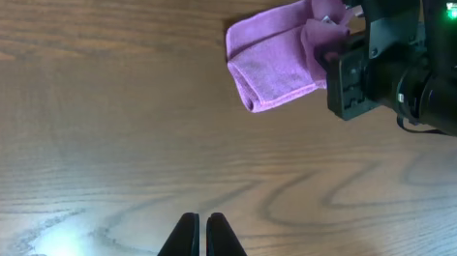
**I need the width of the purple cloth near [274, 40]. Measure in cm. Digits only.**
14.4

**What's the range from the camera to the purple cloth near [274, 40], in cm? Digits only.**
40.4

